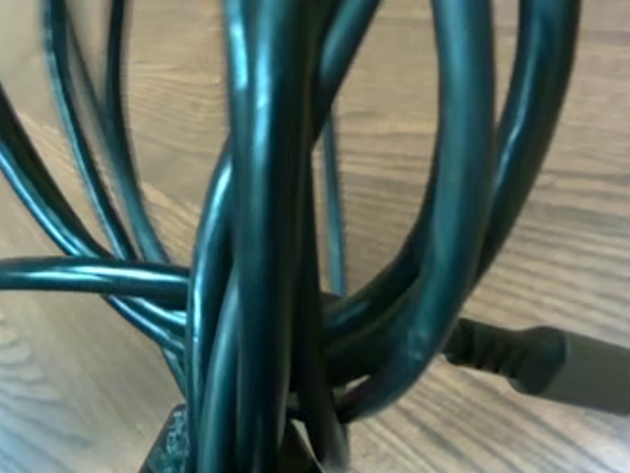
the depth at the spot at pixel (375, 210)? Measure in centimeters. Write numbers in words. thirty-eight centimetres
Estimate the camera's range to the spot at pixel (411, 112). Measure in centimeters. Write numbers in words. forty-one centimetres
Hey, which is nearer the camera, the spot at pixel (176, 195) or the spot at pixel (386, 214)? the spot at pixel (386, 214)
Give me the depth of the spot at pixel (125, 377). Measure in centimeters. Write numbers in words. thirty-nine centimetres
